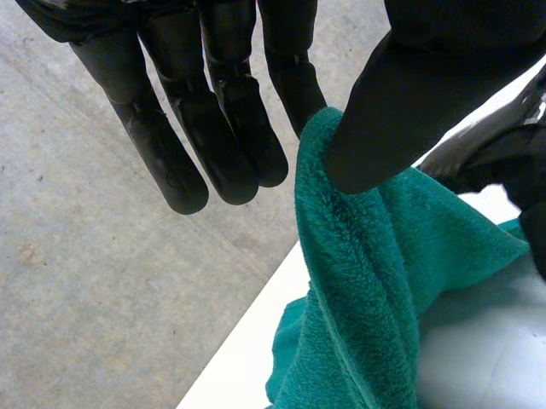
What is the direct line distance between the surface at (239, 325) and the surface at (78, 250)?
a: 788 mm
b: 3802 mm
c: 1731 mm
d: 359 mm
d
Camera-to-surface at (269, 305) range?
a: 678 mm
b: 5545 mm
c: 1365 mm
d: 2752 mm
a
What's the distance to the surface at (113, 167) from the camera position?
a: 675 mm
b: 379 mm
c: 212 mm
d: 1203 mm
a
